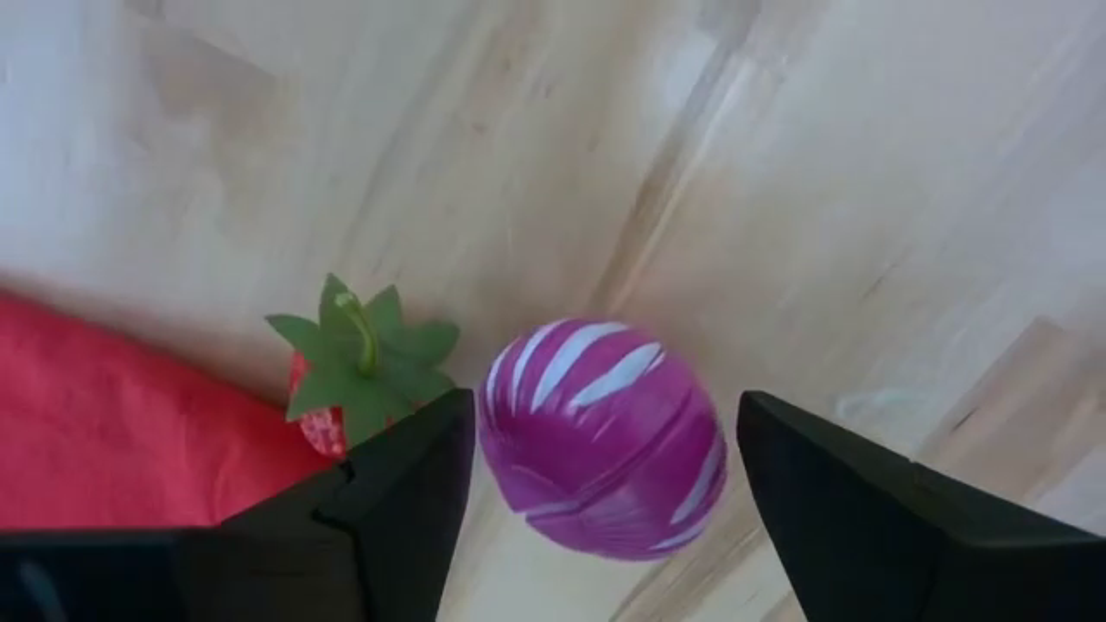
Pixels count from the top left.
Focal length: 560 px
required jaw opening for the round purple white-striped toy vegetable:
5 cm
